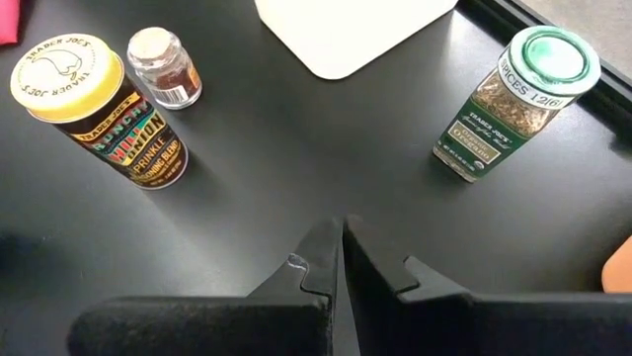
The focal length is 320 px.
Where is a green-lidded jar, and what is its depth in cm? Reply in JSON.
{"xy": [547, 70], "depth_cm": 15.6}
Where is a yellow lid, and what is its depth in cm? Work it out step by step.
Position in the image: (69, 73)
Opposite edges: (31, 113), (102, 41)
Size in the image = √((102 - 31)² + (113 - 41)²) = 101 px
Physical size ≈ 4.8 cm
Distance from the camera = focal length × physical size / size in the image = 320 × 4.8 / 101 = 15.2 cm
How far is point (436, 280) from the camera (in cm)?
6.4
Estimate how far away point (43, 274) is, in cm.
22.3
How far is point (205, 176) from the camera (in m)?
0.251
